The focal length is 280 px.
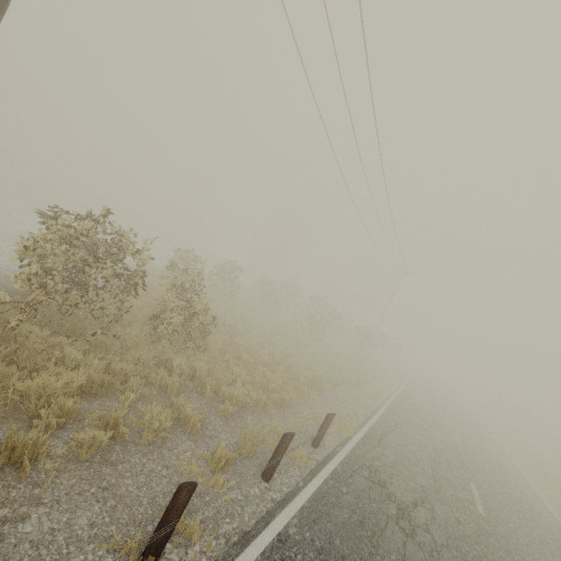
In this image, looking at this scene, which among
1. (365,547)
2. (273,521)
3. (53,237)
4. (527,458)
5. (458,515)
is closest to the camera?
(273,521)

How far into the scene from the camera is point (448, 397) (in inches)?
1214

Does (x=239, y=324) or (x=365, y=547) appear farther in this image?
(x=239, y=324)

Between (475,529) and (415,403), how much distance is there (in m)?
12.6

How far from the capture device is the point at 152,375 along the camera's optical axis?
22.7 feet

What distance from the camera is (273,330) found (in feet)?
58.0

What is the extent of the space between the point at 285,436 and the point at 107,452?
2.96 metres

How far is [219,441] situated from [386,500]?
403 cm

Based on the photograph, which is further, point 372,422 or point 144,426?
point 372,422

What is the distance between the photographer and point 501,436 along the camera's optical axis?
2452cm

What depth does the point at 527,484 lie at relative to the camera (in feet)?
45.1

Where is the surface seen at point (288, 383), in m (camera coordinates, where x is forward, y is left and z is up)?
(10.49, -0.31, -3.85)

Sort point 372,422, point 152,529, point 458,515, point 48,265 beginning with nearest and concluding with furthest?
point 152,529
point 48,265
point 458,515
point 372,422

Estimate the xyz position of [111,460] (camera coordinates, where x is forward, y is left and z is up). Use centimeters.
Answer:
(420, 252, -269)

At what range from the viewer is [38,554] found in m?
2.83

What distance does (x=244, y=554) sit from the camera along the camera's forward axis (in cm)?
369

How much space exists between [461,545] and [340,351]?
56.4 feet

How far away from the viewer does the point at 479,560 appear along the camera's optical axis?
588cm

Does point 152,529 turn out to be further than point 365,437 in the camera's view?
No

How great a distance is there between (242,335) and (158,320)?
5.04m

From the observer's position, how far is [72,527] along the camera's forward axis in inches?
125

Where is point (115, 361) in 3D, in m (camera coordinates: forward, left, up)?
(6.45, 3.80, -1.87)
